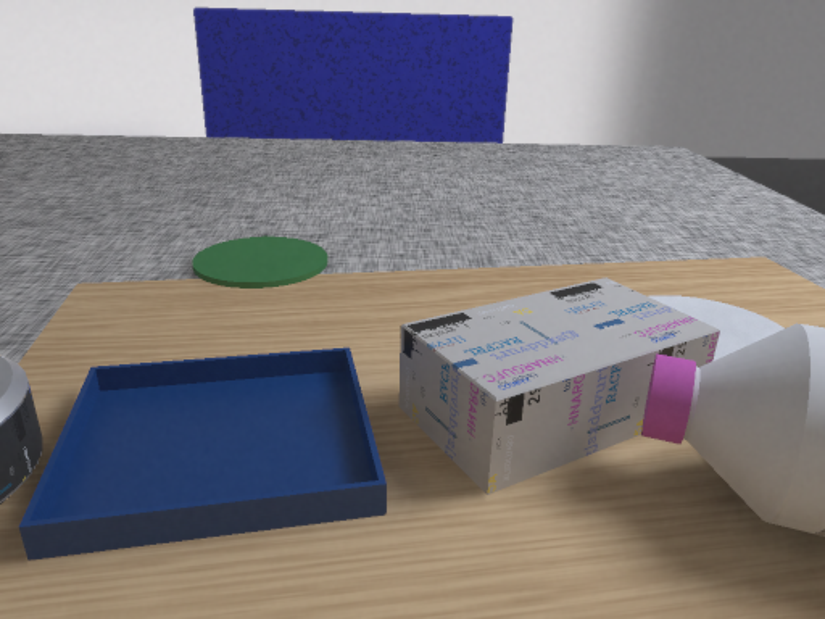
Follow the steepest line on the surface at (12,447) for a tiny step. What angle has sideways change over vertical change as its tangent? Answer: 0°.
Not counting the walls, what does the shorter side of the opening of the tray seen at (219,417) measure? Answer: 9.4 centimeters.
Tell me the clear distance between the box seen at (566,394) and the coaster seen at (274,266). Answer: 15.2 centimeters.
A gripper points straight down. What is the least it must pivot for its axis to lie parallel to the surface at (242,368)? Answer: 0°.
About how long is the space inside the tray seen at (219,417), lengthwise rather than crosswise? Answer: 10.8 centimeters.
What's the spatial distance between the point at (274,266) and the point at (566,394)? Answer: 24.4 centimeters.
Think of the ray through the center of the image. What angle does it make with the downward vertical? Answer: 65°.
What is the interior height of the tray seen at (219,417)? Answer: 1.1 centimeters.
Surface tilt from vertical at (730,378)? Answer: 46°.
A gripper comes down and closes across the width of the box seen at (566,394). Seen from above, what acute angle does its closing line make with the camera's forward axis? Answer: 30°.
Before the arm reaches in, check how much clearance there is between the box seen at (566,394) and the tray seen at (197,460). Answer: 1.7 centimeters.
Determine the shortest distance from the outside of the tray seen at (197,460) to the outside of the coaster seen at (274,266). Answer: 11.0 centimeters.
